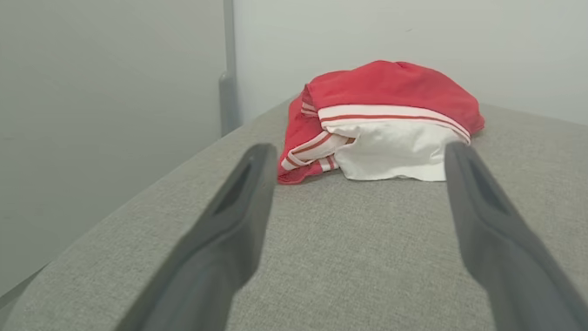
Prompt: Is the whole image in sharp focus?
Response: No, the gripper fingers in the foreground are blurry.

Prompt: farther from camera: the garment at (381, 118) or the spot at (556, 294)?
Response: The garment at (381, 118).

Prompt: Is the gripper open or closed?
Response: The gripper is open, with its fingers spread apart.

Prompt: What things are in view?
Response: Red and white cloth, grey surface, pale walls or panels, gripper fingers

